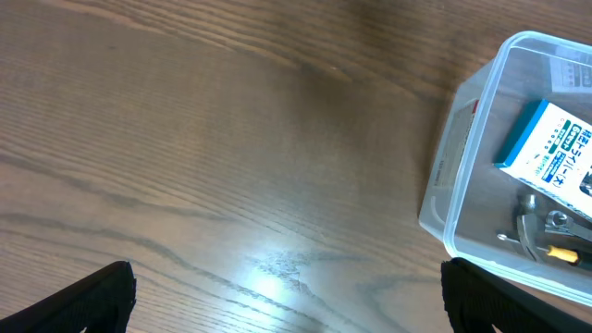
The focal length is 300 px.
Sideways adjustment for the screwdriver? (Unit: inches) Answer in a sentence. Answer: The horizontal offset in the image from the tool tip to the screwdriver is 11.3 in to the right.
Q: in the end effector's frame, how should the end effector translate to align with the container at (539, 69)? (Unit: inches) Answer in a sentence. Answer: The alignment correction needed for the container in the gripper's own frame is 8.7 in to the right and 1.3 in up.
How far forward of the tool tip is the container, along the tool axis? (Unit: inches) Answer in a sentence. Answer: Moving straight along its axis, the tool tip reaches the level of the container after 8.4 in.
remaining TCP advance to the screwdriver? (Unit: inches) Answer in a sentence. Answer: The along-axis distance from the fingertips to the screwdriver works out to 6.5 in.
